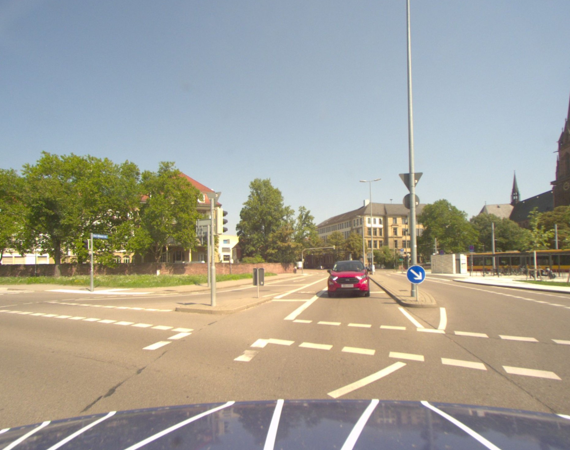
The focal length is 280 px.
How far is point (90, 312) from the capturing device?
946 centimetres

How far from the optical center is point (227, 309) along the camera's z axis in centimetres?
892

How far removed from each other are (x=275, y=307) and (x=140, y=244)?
36.9 metres

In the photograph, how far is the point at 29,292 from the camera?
16.4 m

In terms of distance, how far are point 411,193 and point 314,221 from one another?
55.0m

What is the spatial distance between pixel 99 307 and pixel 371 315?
34.3ft

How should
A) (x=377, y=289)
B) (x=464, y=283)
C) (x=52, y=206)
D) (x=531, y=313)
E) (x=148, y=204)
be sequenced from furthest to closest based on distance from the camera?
(x=148, y=204) → (x=52, y=206) → (x=464, y=283) → (x=377, y=289) → (x=531, y=313)

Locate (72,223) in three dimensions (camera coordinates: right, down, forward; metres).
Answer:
(-20.32, -0.09, 26.71)

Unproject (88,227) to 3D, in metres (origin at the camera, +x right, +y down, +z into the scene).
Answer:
(-36.22, 0.53, 51.31)

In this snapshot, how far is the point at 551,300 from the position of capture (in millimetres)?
10280

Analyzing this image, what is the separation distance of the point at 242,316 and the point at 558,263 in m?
47.9

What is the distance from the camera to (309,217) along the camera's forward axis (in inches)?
2607

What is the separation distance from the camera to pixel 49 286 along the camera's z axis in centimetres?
1994

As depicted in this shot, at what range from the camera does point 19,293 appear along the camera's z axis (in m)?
16.1

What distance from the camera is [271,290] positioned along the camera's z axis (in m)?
18.1

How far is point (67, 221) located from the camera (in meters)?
26.3

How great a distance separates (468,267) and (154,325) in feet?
181

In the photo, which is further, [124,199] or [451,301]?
[124,199]

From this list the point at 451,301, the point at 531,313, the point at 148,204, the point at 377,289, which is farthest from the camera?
the point at 148,204

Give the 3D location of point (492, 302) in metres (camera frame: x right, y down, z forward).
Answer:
(7.36, 2.76, 9.79)

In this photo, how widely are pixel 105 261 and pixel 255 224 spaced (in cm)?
3300

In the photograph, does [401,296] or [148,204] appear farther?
[148,204]

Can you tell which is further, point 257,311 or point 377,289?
point 377,289
